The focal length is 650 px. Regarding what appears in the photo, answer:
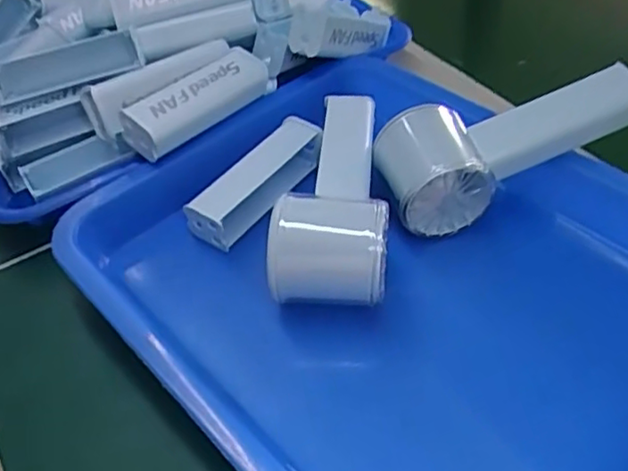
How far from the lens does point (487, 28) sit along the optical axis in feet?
3.716

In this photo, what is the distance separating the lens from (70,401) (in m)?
0.341

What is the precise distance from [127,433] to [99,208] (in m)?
0.132

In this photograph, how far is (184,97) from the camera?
40.5 centimetres

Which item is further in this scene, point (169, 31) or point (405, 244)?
point (169, 31)

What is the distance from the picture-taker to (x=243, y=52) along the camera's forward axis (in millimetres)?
442

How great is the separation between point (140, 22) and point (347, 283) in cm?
25.9

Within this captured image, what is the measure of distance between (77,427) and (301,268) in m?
0.141

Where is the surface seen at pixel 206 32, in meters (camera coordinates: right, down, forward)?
(-0.075, -0.141, 0.450)

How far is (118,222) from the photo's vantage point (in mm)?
391

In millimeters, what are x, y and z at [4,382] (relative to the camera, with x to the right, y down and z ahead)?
(-169, 80, 354)

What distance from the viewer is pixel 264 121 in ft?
1.437

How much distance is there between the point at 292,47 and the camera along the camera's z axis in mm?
445

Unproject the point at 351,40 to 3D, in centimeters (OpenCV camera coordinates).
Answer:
(2.7, -14.1, 46.9)

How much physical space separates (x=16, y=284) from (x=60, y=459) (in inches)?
4.82

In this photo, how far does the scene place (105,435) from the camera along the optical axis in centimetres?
32.8

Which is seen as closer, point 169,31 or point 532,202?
point 532,202

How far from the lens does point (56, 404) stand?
0.342m

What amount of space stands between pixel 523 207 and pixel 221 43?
226 millimetres

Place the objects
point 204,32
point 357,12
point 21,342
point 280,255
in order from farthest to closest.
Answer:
point 357,12
point 204,32
point 21,342
point 280,255

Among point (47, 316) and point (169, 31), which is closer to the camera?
point (47, 316)

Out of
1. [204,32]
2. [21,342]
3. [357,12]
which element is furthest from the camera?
[357,12]

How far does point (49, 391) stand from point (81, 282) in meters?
0.060
